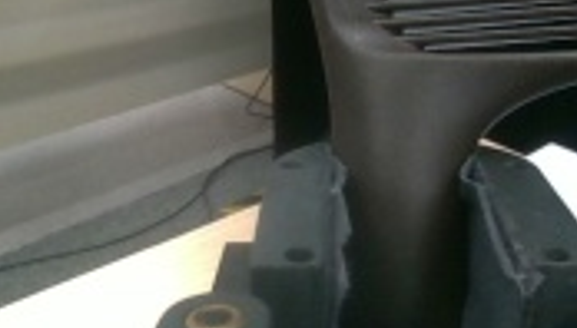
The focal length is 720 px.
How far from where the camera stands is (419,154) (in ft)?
0.276

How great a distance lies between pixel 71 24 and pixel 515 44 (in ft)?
4.880

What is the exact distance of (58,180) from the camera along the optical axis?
6.152ft

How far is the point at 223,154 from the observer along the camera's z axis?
80.46 inches

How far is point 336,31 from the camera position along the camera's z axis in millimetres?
85

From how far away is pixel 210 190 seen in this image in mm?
1877

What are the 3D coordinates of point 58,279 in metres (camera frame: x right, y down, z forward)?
(-0.478, 0.243, 1.533)

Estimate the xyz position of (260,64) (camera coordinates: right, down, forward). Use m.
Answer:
(-0.068, -0.254, 1.845)

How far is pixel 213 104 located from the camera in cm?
232.9

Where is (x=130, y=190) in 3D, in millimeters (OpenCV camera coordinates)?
(-397, 68, 1859)

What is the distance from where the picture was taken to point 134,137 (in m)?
2.110

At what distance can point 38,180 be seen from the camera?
6.136 feet

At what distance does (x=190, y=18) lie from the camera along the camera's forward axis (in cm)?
165.0
